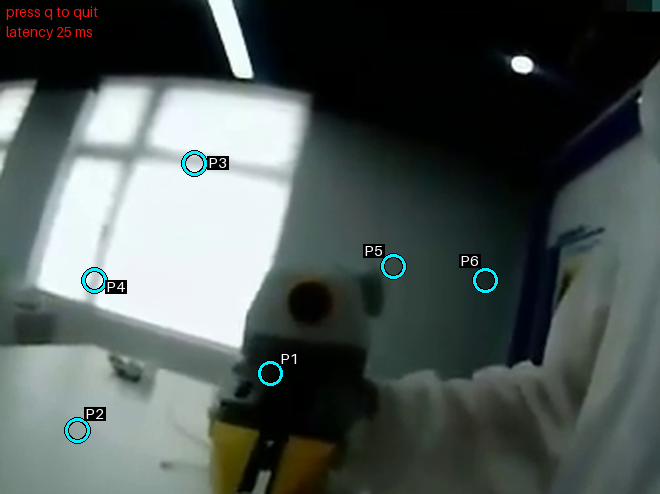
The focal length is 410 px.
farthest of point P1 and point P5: point P5
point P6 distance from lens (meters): 2.51
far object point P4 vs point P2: point P4
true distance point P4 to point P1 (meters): 2.65
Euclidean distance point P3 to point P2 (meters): 2.12
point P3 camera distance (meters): 2.60
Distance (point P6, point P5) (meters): 0.61
